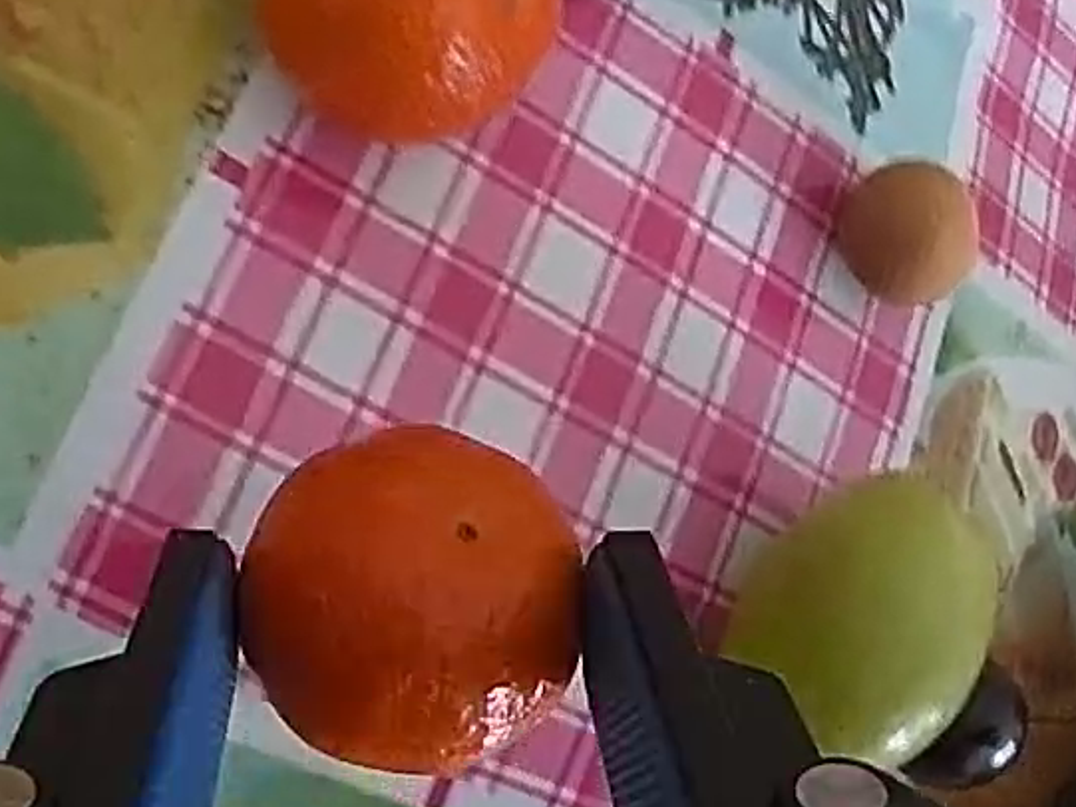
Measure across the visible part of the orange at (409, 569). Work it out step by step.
Physical span ≈ 3.6 cm
Edges: (404, 771), (413, 426)
Apparent span = sqrt((413 - 404)^2 + (771 - 426)^2) = 345 px
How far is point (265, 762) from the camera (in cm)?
15.1
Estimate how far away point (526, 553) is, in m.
0.120
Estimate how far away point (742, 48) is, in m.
0.206
